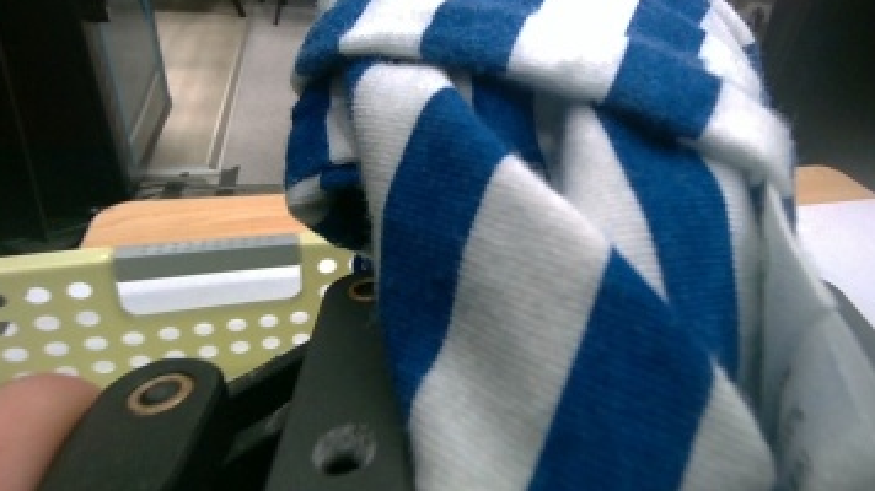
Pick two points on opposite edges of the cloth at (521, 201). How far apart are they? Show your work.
True size: about 7.0 cm
Edge pixels: (288, 201), (790, 201)
Apparent size = 790 - 288 = 502 px
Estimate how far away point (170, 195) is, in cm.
151.9
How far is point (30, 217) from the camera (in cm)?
110.3
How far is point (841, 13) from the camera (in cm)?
119.2
